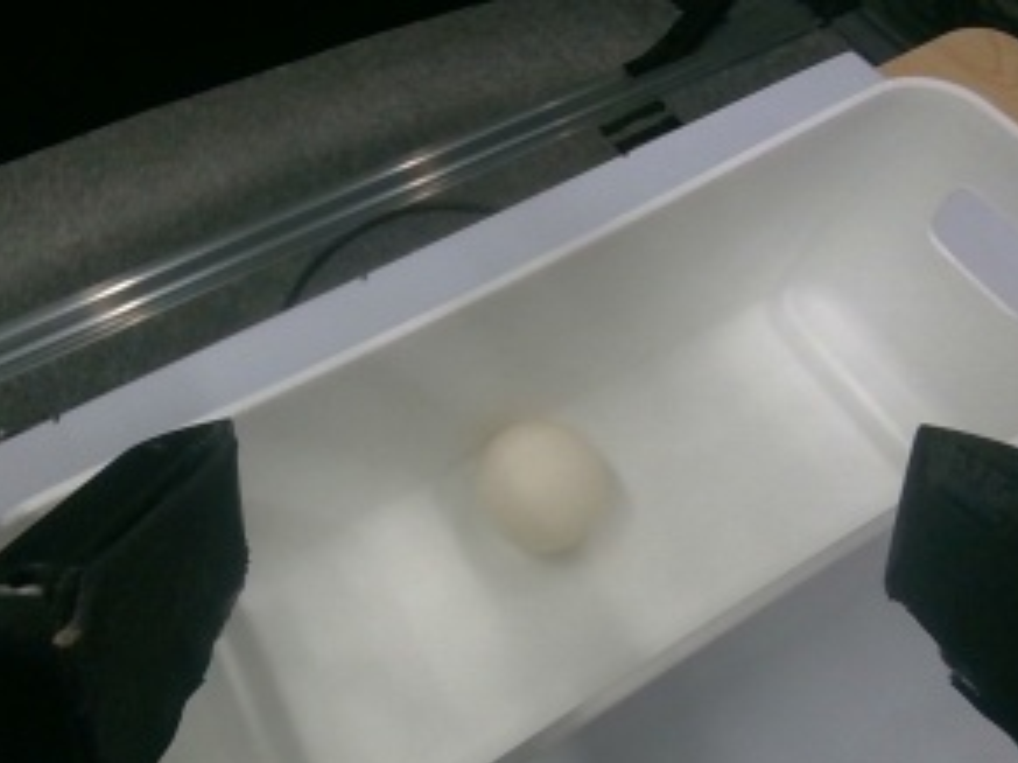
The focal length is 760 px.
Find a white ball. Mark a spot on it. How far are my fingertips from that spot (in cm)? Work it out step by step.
Where the fingertips would meet: pixel (548, 463), depth ≈ 11.2 cm
White ball: pixel (543, 470), depth ≈ 25.5 cm
Forward = object depth − fingertip depth = 25.5 − 11.2 = 14.3 cm
Right of the fingertips ≈ 1.0 cm
Down from the fingertips ≈ 1.1 cm
Distance = √(forward² + right² + down²) = √(14.3² + 1.0² + 1.1²) = 14.4 cm
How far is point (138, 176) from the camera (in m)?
1.228
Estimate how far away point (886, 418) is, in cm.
26.3
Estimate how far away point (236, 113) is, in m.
1.274
